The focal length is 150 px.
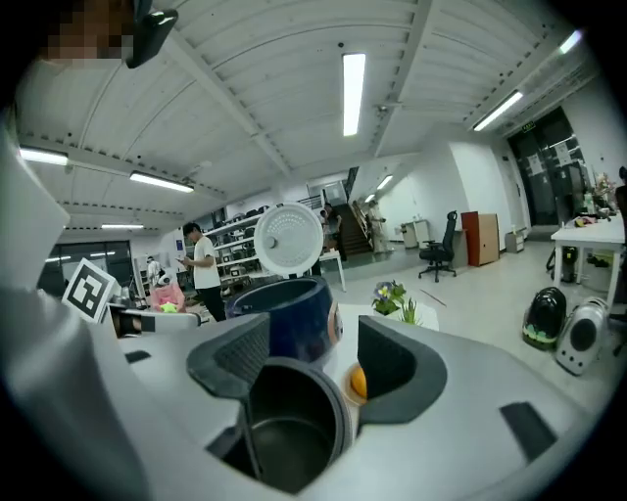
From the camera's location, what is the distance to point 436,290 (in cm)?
172.9

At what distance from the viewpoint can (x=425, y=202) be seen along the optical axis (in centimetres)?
312.1

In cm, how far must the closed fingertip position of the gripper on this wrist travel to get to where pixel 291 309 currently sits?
17.3

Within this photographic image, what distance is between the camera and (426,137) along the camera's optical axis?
232.2 centimetres

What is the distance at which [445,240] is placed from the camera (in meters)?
2.070

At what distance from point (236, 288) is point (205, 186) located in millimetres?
2482

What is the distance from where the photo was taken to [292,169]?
3.299 m

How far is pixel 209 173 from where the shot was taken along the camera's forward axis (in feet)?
8.154

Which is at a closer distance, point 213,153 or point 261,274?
point 213,153

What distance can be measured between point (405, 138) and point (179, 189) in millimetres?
4618

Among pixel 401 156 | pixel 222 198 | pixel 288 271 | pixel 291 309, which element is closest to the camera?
pixel 291 309

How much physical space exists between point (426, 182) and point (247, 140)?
3.848 metres

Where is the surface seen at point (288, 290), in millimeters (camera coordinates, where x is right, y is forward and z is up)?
(-79, 467, -149)

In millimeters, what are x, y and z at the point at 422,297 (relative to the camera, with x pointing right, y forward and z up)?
(1510, 1689, -734)

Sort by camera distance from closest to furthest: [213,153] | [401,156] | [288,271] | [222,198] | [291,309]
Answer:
[291,309]
[288,271]
[213,153]
[401,156]
[222,198]

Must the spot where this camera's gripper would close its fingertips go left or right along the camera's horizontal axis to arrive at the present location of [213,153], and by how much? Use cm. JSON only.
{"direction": "left", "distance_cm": 166.1}

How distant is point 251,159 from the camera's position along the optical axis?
253.1cm

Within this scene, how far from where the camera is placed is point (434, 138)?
2123 mm

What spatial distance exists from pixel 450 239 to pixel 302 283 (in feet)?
9.080

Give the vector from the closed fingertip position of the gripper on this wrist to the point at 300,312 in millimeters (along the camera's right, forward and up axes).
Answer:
(-17, 160, -77)

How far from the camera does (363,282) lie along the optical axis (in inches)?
115.09

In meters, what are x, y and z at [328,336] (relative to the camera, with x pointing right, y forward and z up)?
(0.034, 0.284, -0.195)

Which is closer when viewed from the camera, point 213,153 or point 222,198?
point 213,153

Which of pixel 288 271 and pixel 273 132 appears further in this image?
pixel 273 132

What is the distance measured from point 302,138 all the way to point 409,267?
3464mm

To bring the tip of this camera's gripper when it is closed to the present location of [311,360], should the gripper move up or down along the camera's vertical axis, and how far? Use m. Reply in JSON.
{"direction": "down", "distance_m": 0.194}

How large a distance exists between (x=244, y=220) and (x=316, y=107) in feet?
8.422
